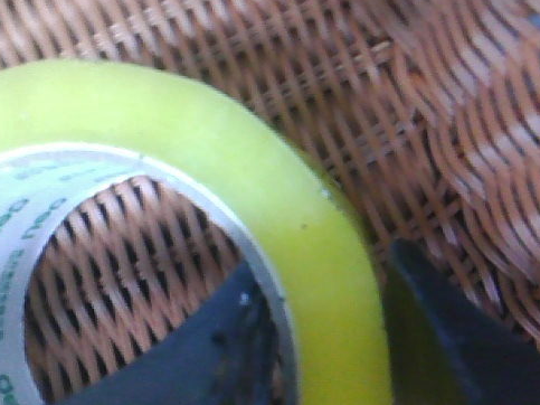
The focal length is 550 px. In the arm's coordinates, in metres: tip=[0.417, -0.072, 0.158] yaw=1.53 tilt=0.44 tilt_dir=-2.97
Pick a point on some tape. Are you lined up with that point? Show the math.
Tape: pixel (66, 129)
Where the gripper would land: (329, 308)
Gap right in the image ~ -0.043 m
Gap up in the image ~ 0.034 m
Image right, in the arm's axes = (cos(yaw), sin(yaw)) = (cos(1.53), sin(1.53)) = (0.041, 0.999)
Image up, in the arm's axes = (-sin(yaw), cos(yaw)) = (-0.999, 0.041)
Move = gap right * image right + gap up * image up = -0.043 * (0.041, 0.999) + 0.034 * (-0.999, 0.041) = (-0.036, -0.042) m
Target = tip + move = (0.417, -0.072) + (-0.036, -0.042) = (0.381, -0.114) m
Distance to move = sqrt((-0.036)**2 + (-0.042)**2) = 0.055 m
Lined up (within 0.02 m)? 0.055 >= 0.02, so no
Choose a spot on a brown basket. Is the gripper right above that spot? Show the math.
Brown basket: pixel (476, 63)
Where the gripper would land: (329, 308)
Gap right in the image ~ 0.031 m
Gap up in the image ~ 0.054 m
Image right, in the arm's axes = (cos(yaw), sin(yaw)) = (cos(1.53), sin(1.53)) = (0.041, 0.999)
Image up, in the arm's axes = (-sin(yaw), cos(yaw)) = (-0.999, 0.041)
Move = gap right * image right + gap up * image up = 0.031 * (0.041, 0.999) + 0.054 * (-0.999, 0.041) = (-0.053, 0.033) m
Target = tip + move = (0.417, -0.072) + (-0.053, 0.033) = (0.364, -0.039) m
Distance to move = sqrt((-0.053)**2 + 0.033**2) = 0.062 m
Lined up (within 0.02 m)? 0.062 >= 0.02, so no
